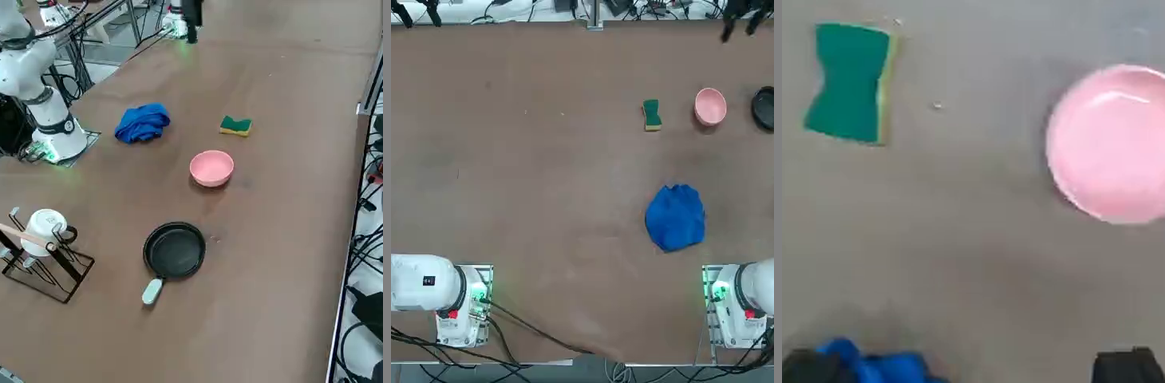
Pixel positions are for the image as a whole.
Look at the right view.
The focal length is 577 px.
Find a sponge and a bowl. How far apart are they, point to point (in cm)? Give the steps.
Sponge: pixel (850, 83), depth ~ 52.5 cm
Bowl: pixel (1128, 143), depth ~ 52.5 cm
Gap across the image ~ 25.9 cm
Depth gap = 52.5 - 52.5 = 0.0 cm
Distance = sqrt(gap across the image**2 + depth gap**2) = sqrt(25.9**2 + 0.0**2) = 25.9 cm
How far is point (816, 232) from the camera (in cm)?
57.2
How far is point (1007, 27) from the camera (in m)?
0.53
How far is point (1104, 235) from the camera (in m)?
0.56
